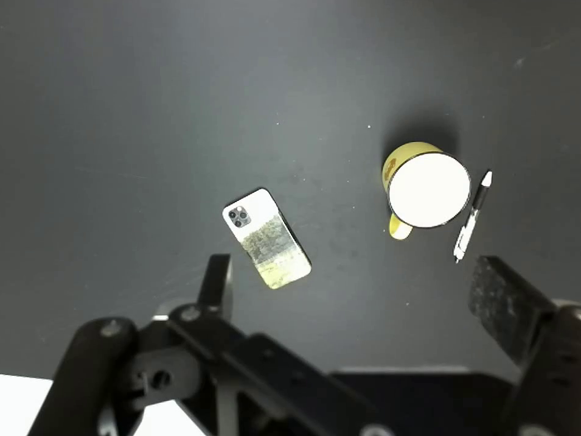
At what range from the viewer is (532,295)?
13.1 centimetres

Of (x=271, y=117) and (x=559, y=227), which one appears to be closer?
(x=271, y=117)

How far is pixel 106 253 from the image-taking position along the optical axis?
0.681 m

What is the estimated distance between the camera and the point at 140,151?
24.35 inches

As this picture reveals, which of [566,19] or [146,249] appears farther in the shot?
[146,249]

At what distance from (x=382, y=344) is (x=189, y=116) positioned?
1.520 feet

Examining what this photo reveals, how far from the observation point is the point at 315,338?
0.726m

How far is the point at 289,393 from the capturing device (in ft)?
0.267

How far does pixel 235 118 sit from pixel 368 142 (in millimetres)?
181

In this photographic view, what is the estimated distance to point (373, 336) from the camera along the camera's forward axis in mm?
720

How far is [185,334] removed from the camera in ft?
0.348

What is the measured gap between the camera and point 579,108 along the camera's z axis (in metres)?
0.584

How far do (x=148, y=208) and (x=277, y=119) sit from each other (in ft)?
0.761

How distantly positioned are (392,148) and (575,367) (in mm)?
537

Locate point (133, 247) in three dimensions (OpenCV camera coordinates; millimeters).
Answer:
(-241, 45, 675)

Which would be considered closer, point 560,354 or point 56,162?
point 560,354

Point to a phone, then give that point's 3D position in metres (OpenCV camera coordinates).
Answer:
(268, 239), at (-0.033, 0.031, 0.656)

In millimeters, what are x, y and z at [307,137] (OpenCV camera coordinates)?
(23, -108, 606)
